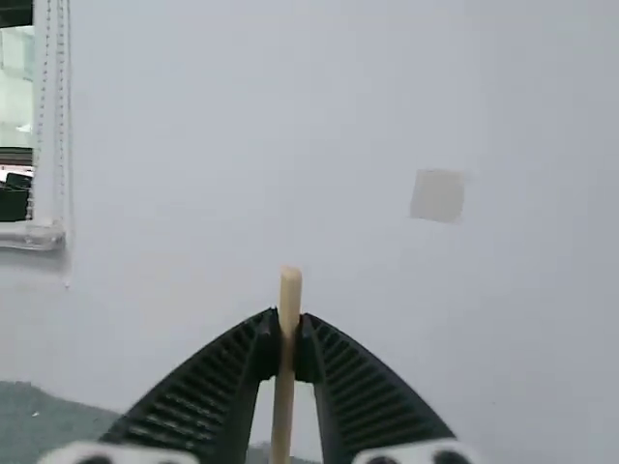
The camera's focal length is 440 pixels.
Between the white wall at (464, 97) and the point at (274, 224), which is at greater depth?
The point at (274, 224)
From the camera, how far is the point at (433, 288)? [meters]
0.516 meters
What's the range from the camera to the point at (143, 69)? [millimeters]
618 millimeters
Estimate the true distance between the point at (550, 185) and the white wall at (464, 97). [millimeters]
129 millimeters
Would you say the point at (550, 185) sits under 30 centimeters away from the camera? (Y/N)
N
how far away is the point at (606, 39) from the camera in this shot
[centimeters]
42.5 centimeters
